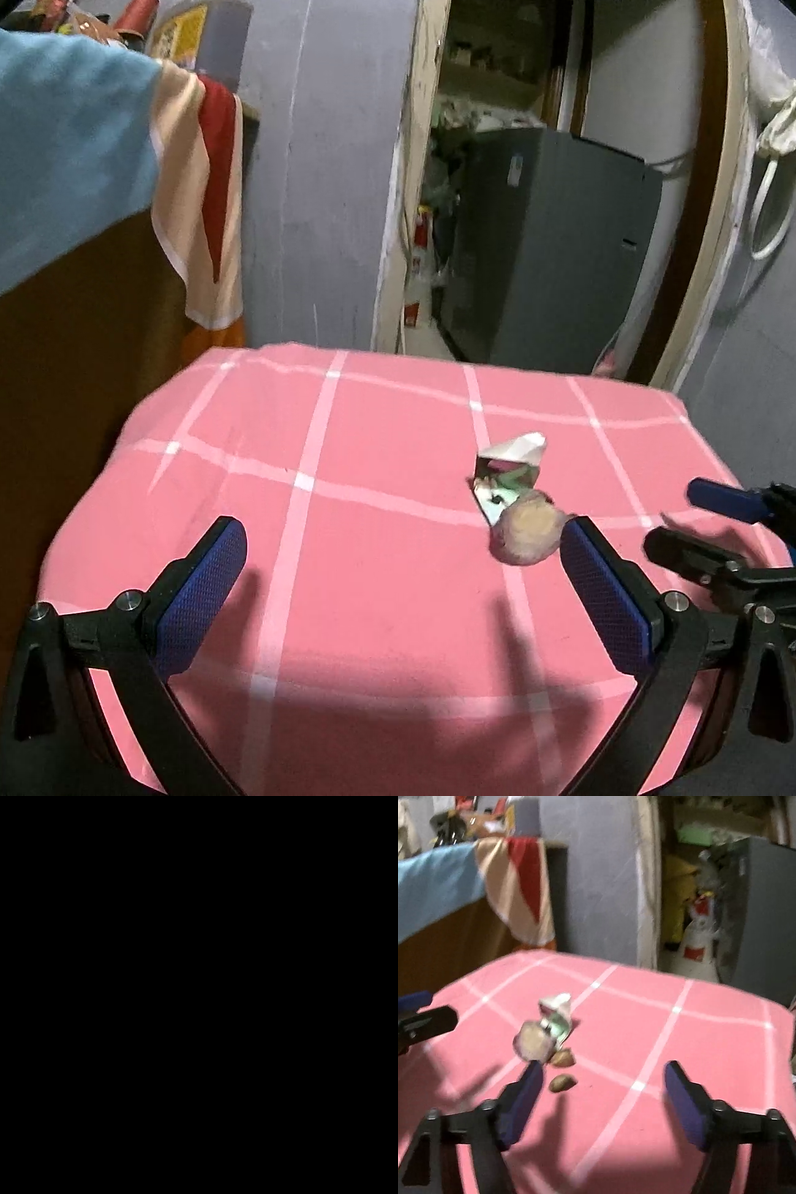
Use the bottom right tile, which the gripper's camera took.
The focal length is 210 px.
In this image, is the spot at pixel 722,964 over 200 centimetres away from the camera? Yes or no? No.
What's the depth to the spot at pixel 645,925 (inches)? About 22.1 inches.
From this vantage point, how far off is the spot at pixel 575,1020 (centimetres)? About 21.6 centimetres.
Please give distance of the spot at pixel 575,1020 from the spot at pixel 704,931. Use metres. About 1.363 metres.
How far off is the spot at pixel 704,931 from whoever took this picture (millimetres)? About 1245 millimetres.
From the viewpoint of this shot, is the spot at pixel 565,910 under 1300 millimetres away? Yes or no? Yes.
